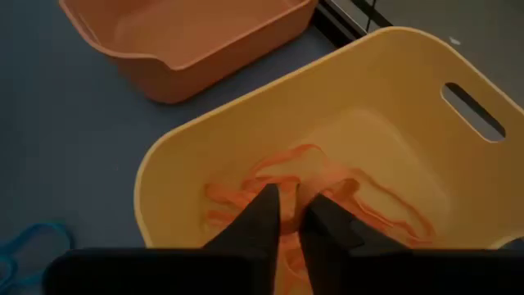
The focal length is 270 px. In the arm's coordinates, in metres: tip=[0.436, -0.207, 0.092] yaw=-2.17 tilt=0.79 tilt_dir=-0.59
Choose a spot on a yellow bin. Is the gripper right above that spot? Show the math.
Yellow bin: at (359, 105)
Spot straight below the gripper: (278, 227)
Error right in the picture ~ 0.069 m
Error up in the picture ~ 0.096 m
Picture right, in the arm's axes = (cos(yaw), sin(yaw)) = (cos(-2.17), sin(-2.17)) = (-0.564, -0.826)
Picture up, in the arm's axes = (-sin(yaw), cos(yaw)) = (0.826, -0.564)
Move = error right * picture right + error up * picture up = 0.069 * (-0.564, -0.826) + 0.096 * (0.826, -0.564) = (0.040, -0.111) m
Target = tip + move = (0.436, -0.207) + (0.040, -0.111) = (0.476, -0.318) m
Length of the move = sqrt(0.040**2 + (-0.111)**2) = 0.118 m
Lined up (within 0.02 m)? 0.118 >= 0.02, so no
